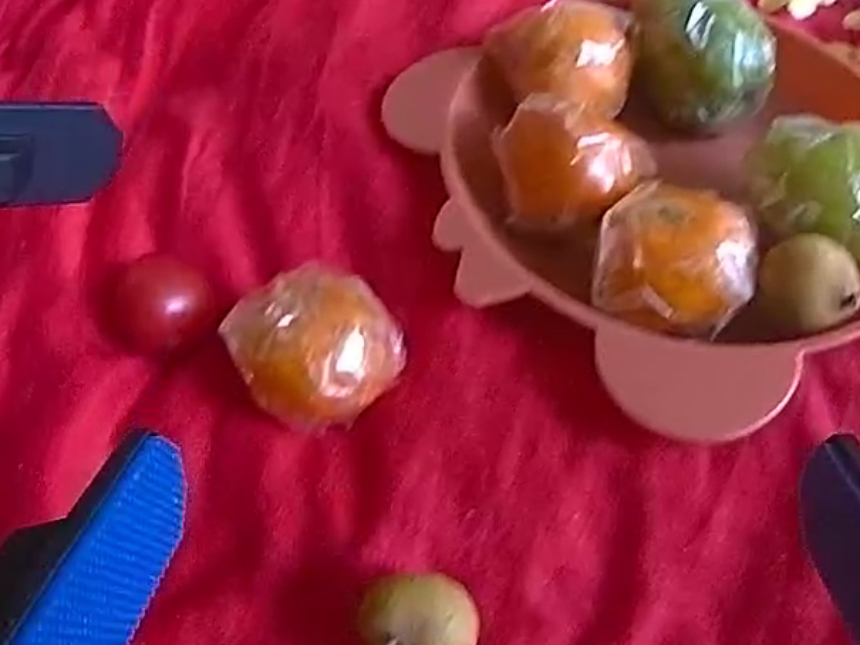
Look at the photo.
Suppose a bug flipped the camera feed horizontally. Would the red tomato at [164, 303] then show up to the right or left of the wrapped orange at [313, 345]?

Right

Swinging the camera left or right would put the red tomato at [164, 303] farther from the centre of view. Which is it?

Right

